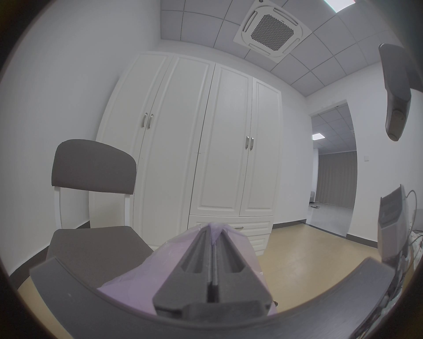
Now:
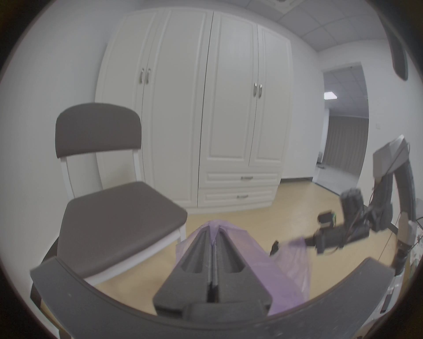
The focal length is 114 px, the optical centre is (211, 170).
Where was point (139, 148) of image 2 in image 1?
[131, 193]
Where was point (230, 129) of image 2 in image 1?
[222, 181]
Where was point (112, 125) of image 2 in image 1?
[108, 168]
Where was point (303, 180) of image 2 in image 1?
[297, 224]
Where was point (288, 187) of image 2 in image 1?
[281, 232]
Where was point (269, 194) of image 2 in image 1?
[261, 243]
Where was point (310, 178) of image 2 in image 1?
[304, 220]
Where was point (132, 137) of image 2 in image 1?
[126, 182]
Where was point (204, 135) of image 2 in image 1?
[196, 185]
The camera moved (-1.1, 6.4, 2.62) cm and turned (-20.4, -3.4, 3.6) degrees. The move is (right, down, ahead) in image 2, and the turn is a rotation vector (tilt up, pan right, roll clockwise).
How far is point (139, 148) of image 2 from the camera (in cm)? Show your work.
Same point in image 1: (131, 193)
Lens distortion: too large to triangulate
Depth ≈ 49.8 cm
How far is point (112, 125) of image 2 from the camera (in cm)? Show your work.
Same point in image 1: (108, 168)
Lens distortion: too large to triangulate
Depth ≈ 36.5 cm
